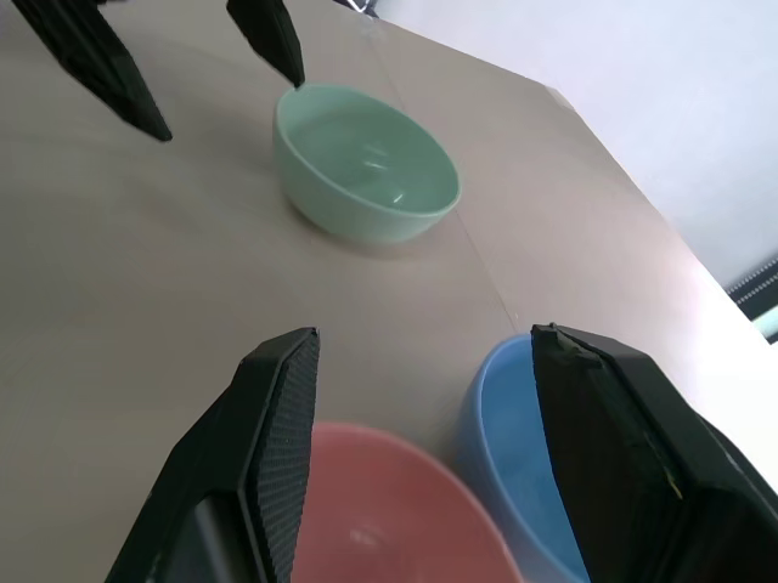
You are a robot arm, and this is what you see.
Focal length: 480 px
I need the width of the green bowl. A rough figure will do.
11cm
